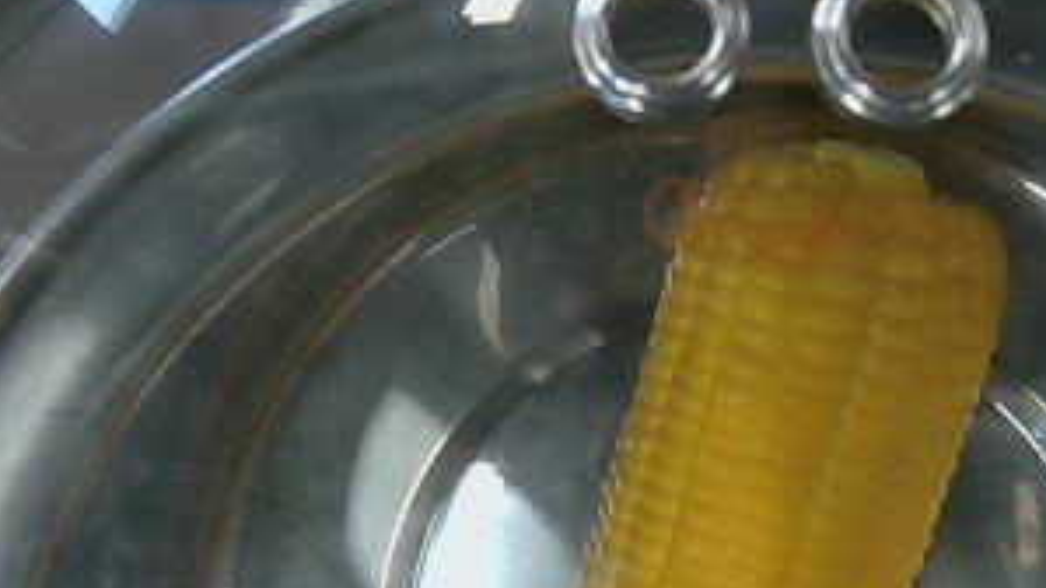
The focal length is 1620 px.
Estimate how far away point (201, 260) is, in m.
0.204
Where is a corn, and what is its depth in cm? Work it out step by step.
Pixel: (820, 351)
Edges: (637, 390), (949, 481)
Size in pixels = √((949 - 637)² + (481 - 390)²) = 325 px
Real size ≈ 4.8 cm
Distance = focal length · real size / size in pixels = 1620 · 4.8 / 325 = 23.9 cm
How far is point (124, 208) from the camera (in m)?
0.191
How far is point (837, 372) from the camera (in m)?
0.226
